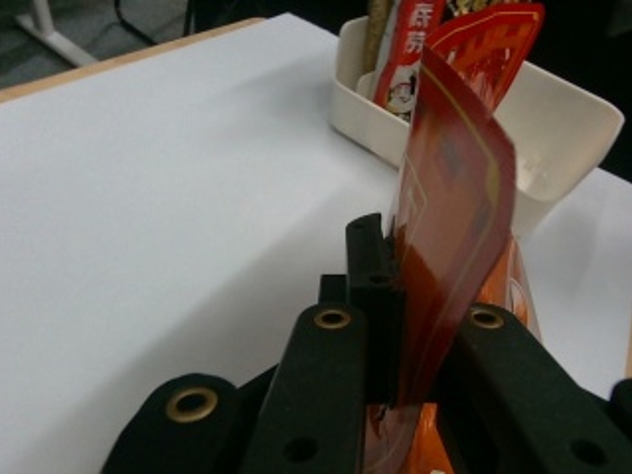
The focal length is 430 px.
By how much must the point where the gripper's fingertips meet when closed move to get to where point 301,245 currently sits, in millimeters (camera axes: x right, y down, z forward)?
(-27, -1, 197)

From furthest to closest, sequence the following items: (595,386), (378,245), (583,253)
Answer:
1. (583,253)
2. (595,386)
3. (378,245)

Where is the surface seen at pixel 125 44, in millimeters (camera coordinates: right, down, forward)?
(-730, -740, 1689)

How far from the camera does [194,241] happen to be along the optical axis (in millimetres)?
295

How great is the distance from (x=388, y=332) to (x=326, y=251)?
0.748 feet

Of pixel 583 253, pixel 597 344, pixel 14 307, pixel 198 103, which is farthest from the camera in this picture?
pixel 198 103

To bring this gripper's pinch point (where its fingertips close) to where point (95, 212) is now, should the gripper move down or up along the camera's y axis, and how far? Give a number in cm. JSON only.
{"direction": "up", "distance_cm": 2.4}

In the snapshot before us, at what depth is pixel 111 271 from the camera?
0.879 feet

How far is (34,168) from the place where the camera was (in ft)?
1.030

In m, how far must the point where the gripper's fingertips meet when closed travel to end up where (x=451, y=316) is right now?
0.050

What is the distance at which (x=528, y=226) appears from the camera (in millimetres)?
340

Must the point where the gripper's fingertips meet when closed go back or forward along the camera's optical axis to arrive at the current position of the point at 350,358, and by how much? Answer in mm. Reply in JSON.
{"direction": "back", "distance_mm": 49}

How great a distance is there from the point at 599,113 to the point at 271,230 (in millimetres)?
308

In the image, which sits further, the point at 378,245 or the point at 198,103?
the point at 198,103

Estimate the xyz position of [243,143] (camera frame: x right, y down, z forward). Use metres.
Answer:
(-0.062, -0.082, 0.377)

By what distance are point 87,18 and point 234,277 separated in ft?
6.354

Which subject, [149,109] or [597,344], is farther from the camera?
[149,109]

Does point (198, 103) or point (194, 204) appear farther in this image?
point (198, 103)

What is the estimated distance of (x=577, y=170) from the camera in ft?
1.144

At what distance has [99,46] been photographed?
164.6cm

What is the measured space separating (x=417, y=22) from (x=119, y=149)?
0.835 feet

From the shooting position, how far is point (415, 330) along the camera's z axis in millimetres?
76

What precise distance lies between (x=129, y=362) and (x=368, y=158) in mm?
261

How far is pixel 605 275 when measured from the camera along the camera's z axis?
349 millimetres

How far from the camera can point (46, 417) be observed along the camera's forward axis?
0.681 feet

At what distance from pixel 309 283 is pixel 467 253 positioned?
0.230 meters

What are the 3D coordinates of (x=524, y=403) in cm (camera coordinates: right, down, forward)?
(2.7, 2.2, 5.3)
